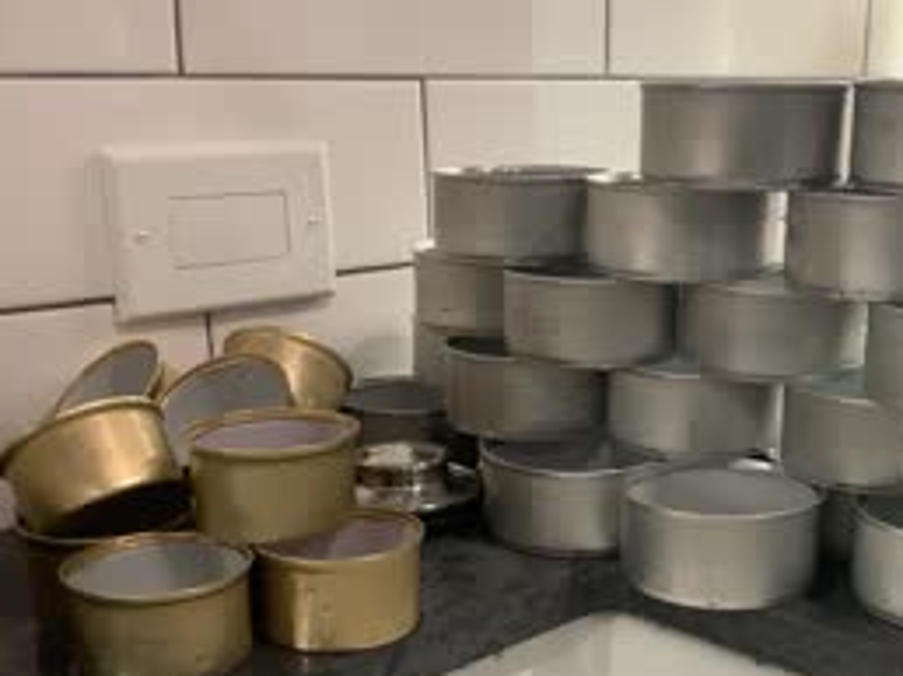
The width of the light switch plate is 103 mm.
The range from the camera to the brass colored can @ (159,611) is 749 mm.
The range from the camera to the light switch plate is 939 mm.
